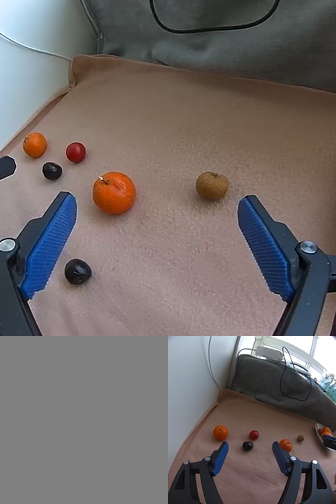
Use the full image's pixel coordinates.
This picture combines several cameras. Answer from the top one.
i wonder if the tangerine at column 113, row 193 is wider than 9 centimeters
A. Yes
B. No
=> B
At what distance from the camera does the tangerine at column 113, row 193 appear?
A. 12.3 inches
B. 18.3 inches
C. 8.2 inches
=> C
